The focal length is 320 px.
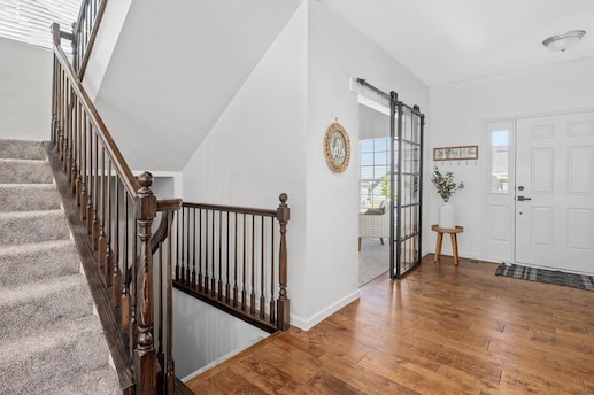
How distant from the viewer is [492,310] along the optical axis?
10.2 feet

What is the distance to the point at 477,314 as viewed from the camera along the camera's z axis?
302 cm

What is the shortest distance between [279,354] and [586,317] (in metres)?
2.76

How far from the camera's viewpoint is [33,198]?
2.13 meters

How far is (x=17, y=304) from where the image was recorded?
1531mm

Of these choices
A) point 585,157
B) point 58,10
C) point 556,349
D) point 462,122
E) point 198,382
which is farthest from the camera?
point 462,122

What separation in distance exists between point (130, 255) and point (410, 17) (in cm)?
376

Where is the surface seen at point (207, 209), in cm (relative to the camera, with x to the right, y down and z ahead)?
(-91, 12, 315)

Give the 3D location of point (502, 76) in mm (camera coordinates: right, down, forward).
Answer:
(2915, -1743, 4708)

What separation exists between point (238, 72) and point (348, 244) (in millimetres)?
1934

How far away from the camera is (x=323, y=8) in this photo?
2.76m

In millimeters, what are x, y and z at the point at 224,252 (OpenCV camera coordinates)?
(-771, 567, 3301)

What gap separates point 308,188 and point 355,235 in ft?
3.24

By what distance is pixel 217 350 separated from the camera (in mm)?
3193

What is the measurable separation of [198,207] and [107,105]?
1.26 meters

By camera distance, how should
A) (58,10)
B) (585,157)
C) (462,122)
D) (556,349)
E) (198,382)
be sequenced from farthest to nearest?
(462,122)
(585,157)
(58,10)
(556,349)
(198,382)

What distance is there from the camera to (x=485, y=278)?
4079mm

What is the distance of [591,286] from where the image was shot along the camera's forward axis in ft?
12.7

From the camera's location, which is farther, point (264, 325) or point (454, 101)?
point (454, 101)

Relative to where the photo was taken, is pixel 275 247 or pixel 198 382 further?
pixel 275 247

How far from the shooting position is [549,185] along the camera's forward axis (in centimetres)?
449

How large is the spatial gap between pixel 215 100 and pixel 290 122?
0.85 meters

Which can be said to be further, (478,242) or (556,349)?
(478,242)
